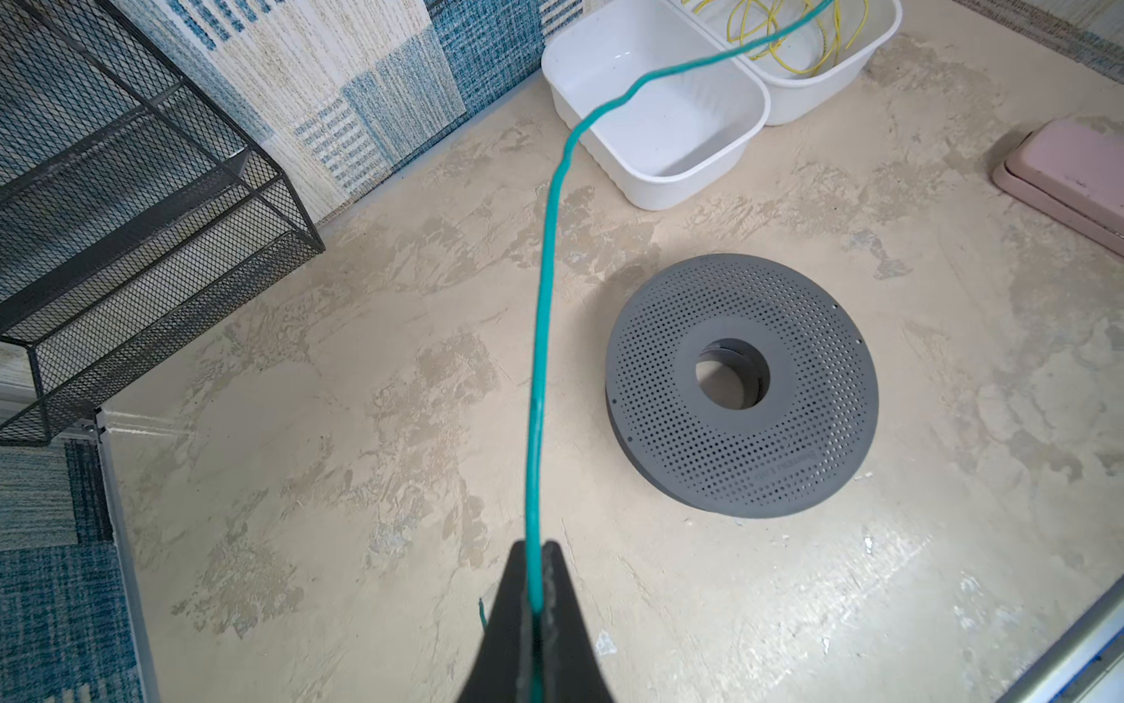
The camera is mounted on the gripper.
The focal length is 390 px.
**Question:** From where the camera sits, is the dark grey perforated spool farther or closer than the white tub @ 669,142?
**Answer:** closer

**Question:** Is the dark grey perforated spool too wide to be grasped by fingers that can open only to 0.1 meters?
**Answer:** yes

